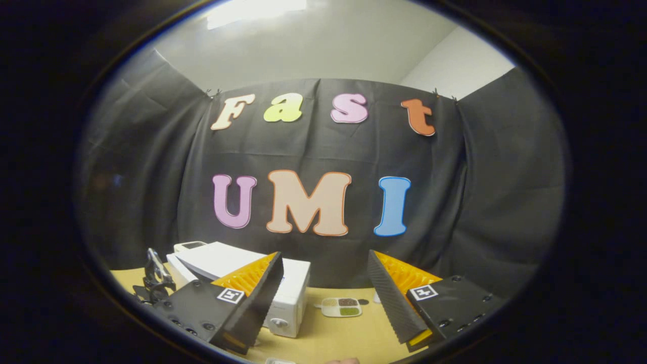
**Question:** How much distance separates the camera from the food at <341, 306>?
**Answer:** Close to 50.3 cm.

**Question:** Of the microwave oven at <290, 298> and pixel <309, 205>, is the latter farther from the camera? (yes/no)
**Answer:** yes

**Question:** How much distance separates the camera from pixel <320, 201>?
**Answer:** Roughly 68.9 cm.

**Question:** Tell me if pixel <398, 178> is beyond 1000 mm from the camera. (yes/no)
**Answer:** no

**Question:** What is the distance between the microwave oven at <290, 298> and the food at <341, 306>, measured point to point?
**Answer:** My estimate is 40.5 cm.

